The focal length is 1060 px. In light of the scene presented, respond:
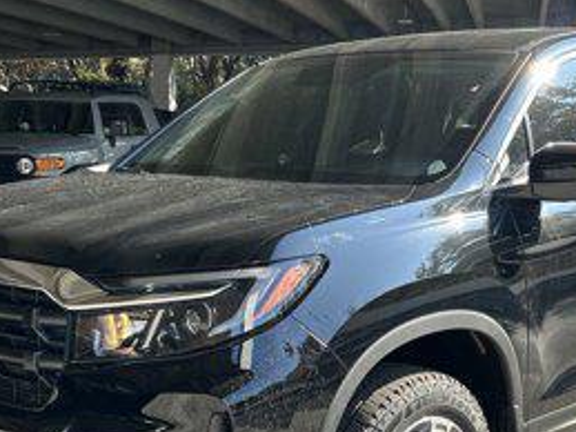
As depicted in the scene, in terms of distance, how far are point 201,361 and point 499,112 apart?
154cm

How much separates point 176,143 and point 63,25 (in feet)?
82.1

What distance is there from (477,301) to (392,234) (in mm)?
413

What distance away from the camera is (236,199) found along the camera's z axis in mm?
3498

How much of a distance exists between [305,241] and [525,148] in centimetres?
116

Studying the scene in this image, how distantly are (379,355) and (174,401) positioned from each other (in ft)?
2.11

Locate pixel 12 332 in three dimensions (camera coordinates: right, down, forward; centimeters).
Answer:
(-80, 34, 310)

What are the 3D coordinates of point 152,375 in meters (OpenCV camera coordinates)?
(-0.37, 0.43, 2.86)

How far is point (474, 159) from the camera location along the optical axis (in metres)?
3.61

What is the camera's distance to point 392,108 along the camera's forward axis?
13.2 ft

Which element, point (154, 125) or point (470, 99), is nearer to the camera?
point (470, 99)

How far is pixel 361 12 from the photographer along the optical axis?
82.8 feet

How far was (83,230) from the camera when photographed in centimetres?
320

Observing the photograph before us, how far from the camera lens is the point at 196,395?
2827 millimetres

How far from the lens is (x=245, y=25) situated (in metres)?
29.2

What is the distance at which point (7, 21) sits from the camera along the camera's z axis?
2815 cm

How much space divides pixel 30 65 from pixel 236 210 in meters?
53.9

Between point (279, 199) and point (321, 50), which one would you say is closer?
point (279, 199)

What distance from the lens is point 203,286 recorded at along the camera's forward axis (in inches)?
115

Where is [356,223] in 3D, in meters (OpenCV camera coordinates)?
(0.21, 0.02, 3.17)

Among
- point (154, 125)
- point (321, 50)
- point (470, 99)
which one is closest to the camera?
point (470, 99)

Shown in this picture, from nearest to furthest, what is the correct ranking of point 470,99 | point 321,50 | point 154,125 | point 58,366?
point 58,366, point 470,99, point 321,50, point 154,125
